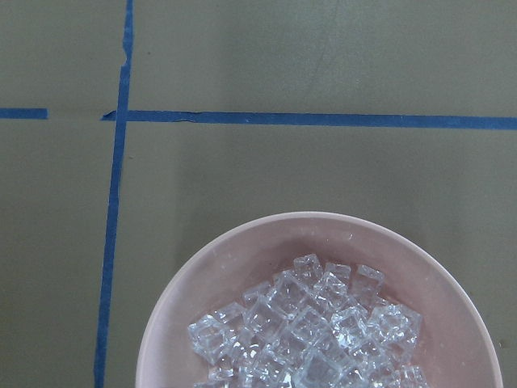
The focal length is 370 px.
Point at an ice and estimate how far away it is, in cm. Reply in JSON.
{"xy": [308, 267], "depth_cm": 28.2}
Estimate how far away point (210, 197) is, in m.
0.32
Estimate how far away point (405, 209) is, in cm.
30.7
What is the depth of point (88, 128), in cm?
34.1
